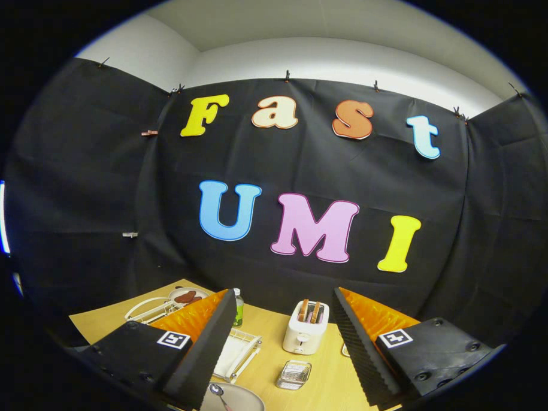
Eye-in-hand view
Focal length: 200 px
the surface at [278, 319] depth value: 69 cm.
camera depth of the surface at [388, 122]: 76 cm.
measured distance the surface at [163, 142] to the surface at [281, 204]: 87 cm.
